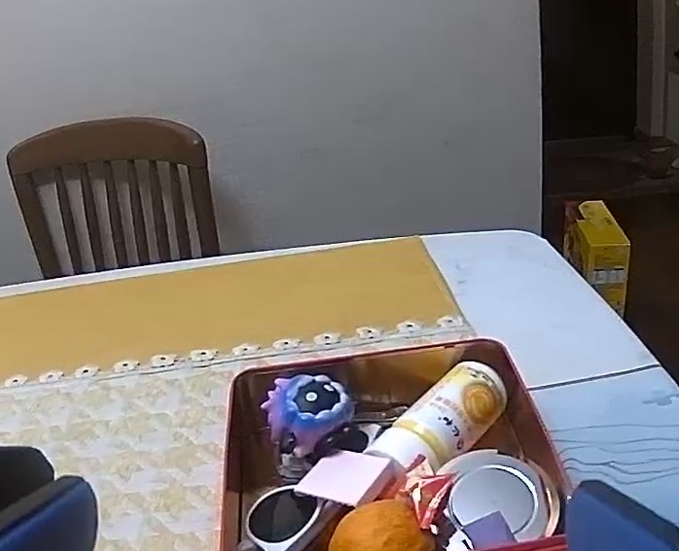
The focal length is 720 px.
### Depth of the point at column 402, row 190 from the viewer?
4.8 feet

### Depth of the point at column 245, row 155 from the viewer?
4.6 feet

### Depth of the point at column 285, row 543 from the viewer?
1.2 feet

